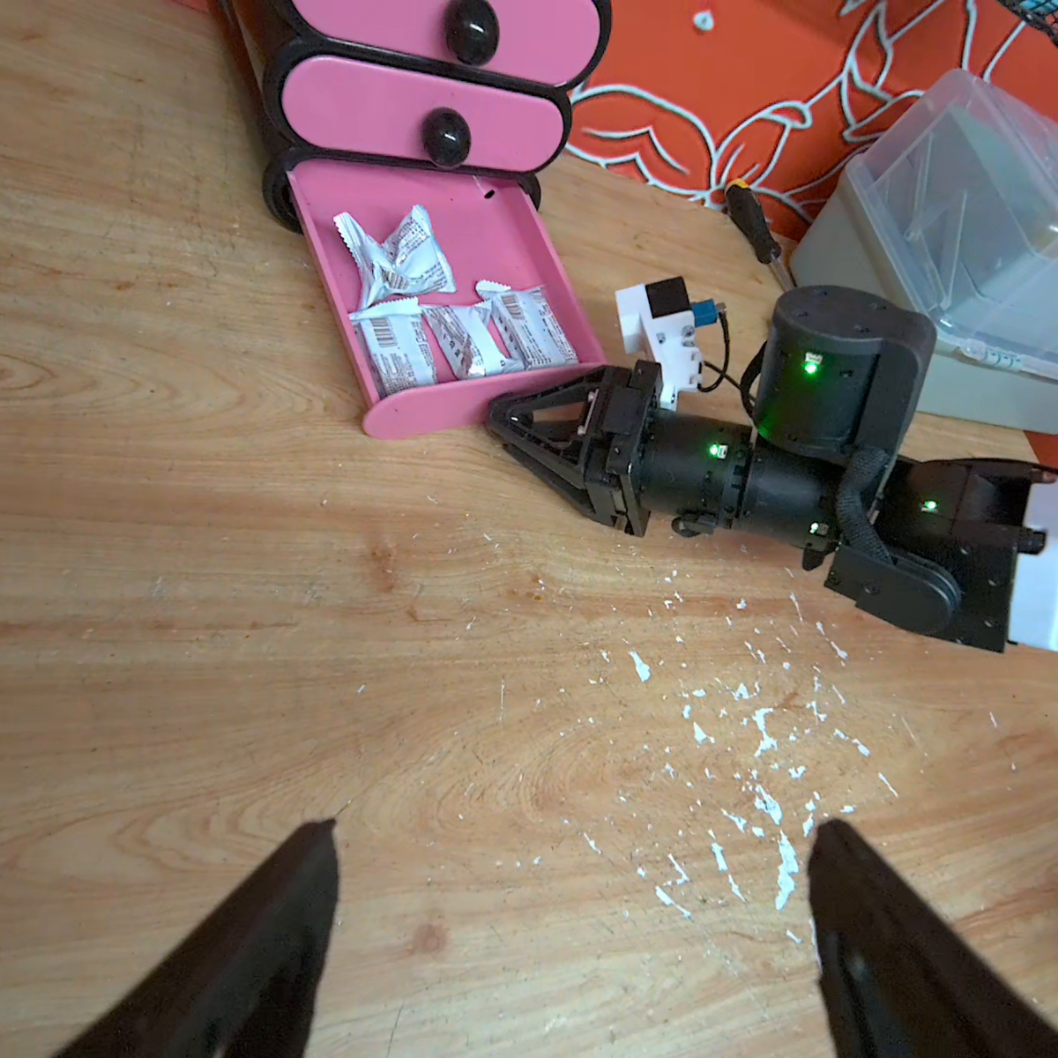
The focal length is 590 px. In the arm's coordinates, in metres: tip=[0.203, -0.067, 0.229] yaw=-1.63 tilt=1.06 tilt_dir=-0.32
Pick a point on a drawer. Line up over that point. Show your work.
Drawer: pixel (348, 104)
Where the gripper would land: (364, 871)
Offset right in the image ≈ -0.081 m
Offset up in the image ≈ 0.358 m
Image right, in the arm's axes = (cos(yaw), sin(yaw)) = (cos(-1.63), sin(-1.63)) = (-0.059, -0.998)
Image up, in the arm's axes = (-sin(yaw), cos(yaw)) = (0.998, -0.059)
Move = offset right × image right + offset up × image up = -0.081 × (-0.059, -0.998) + 0.358 × (0.998, -0.059) = (0.362, 0.060) m
Target = tip + move = (0.203, -0.067) + (0.362, 0.060) = (0.565, -0.007) m
Distance to move = √(0.362² + 0.060²) = 0.367 m
Lined up to begin with (within 0.02 m)? 0.367 ≥ 0.02, so no
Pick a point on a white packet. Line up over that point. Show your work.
White packet: pixel (401, 266)
Where the gripper would land: (364, 871)
Offset right in the image ≈ -0.034 m (measured parallel to the ground, though from here the point appears right of the landing spot)
Offset up in the image ≈ 0.323 m
Image right, in the arm's axes = (cos(yaw), sin(yaw)) = (cos(-1.63), sin(-1.63)) = (-0.059, -0.998)
Image up, in the arm's axes = (-sin(yaw), cos(yaw)) = (0.998, -0.059)
Move = offset right × image right + offset up × image up = -0.034 × (-0.059, -0.998) + 0.323 × (0.998, -0.059) = (0.324, 0.015) m
Target = tip + move = (0.203, -0.067) + (0.324, 0.015) = (0.527, -0.052) m
Distance to move = √(0.324² + 0.015²) = 0.324 m
Lined up to begin with (within 0.02 m)? 0.324 ≥ 0.02, so no
